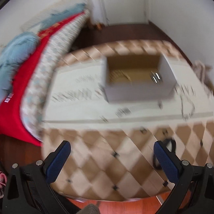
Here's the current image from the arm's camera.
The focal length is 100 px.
[INFO] the surface at (92, 39) distance from viewpoint: 132.6 cm
[INFO] nearest pick (the surface at (103, 121), the cloth-covered table located at (126, 158)): The cloth-covered table located at (126, 158)
[INFO] measured distance the open cardboard box located at (136, 95) to the cloth-covered table located at (126, 158): 14.6 cm
[INFO] the open cardboard box located at (136, 95) camera distance: 23.0 cm
[INFO] Distance (the surface at (92, 39), the surface at (122, 180)): 169.9 cm
[INFO] the surface at (67, 192) → the surface at (38, 73) length: 50.1 cm
